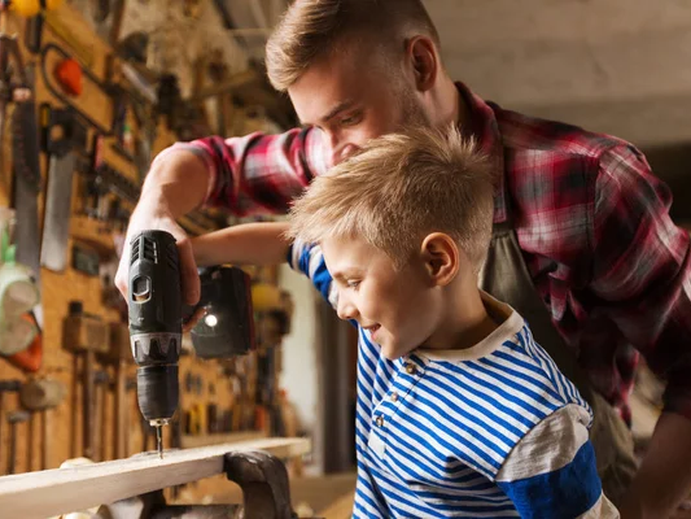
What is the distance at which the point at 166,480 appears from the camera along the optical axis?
3.40 feet

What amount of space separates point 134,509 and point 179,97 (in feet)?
7.86

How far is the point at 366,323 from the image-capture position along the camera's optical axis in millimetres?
970

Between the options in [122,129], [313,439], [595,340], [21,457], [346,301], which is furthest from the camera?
[313,439]

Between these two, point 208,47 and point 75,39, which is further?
point 208,47

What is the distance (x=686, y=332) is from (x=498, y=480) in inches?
21.1

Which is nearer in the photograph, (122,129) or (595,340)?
(595,340)

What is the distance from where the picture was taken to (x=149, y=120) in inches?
124

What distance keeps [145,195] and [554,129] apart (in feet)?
2.47

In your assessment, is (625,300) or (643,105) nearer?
(625,300)

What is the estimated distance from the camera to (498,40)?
4090 mm

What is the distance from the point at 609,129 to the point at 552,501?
465 cm

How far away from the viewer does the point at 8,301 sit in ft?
6.24

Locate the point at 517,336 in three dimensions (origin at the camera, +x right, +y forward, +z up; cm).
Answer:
(23, 100, -10)

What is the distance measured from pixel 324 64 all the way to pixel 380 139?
185 mm

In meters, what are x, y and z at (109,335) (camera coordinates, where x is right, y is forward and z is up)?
(-0.84, 2.65, -0.27)

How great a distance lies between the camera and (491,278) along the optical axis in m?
1.28

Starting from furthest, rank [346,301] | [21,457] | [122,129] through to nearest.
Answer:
[122,129], [21,457], [346,301]

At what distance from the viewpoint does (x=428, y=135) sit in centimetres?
105

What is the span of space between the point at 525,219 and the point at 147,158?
82.5 inches

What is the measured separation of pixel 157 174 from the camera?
1.46 meters

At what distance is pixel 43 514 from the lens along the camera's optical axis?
758 millimetres

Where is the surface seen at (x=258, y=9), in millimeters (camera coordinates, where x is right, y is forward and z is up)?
(-485, 4165, 1393)
